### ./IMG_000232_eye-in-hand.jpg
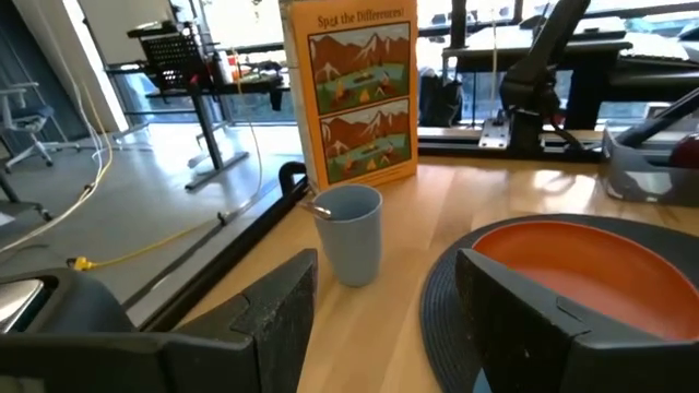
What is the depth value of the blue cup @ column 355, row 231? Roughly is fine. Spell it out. three hundred sixty-six millimetres
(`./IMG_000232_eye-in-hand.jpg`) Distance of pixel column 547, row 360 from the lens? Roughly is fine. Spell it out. sixty-three millimetres
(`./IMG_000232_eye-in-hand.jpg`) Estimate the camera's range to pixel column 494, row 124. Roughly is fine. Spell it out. seven hundred ninety-two millimetres
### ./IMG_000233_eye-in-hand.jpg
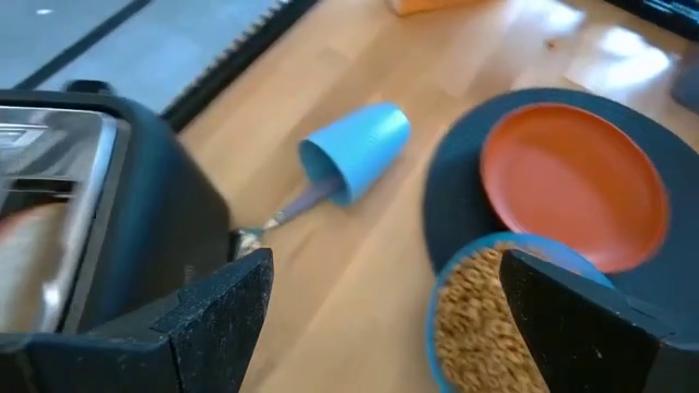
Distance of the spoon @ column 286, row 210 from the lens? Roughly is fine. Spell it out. three hundred seventy-two millimetres
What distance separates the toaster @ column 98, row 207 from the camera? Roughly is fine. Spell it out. one hundred seventy-six millimetres
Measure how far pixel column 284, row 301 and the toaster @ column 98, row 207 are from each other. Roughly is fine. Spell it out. one hundred ninety-six millimetres
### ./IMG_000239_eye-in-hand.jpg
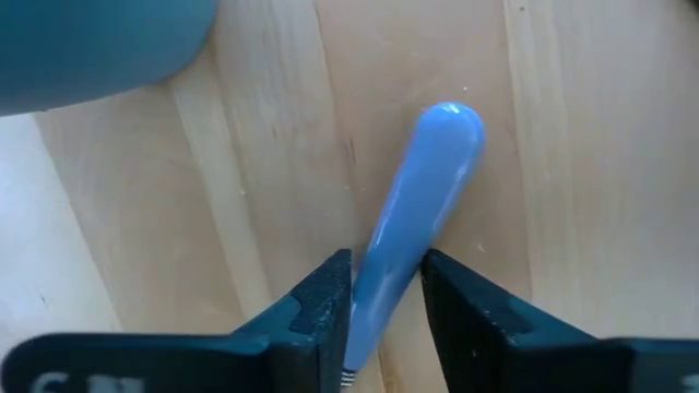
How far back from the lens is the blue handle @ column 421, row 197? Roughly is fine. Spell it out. ninety-seven millimetres
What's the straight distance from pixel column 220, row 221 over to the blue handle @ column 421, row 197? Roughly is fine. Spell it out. sixty-four millimetres
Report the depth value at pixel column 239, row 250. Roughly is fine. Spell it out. one hundred fifteen millimetres
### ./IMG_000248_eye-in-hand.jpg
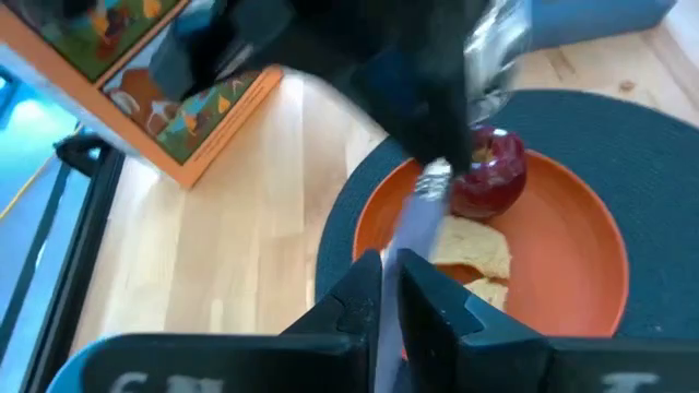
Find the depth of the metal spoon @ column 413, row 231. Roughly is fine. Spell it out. one hundred eighteen millimetres
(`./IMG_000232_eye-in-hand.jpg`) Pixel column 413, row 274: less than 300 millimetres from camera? no
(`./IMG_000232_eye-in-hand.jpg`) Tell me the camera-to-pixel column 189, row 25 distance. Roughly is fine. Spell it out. two thousand one hundred twenty-three millimetres
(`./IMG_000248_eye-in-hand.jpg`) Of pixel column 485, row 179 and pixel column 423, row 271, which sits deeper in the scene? pixel column 485, row 179
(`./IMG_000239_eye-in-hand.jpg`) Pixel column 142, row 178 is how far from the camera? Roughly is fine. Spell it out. one hundred twelve millimetres
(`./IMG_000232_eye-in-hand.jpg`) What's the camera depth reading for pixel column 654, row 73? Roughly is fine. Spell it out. eight hundred thirty-eight millimetres
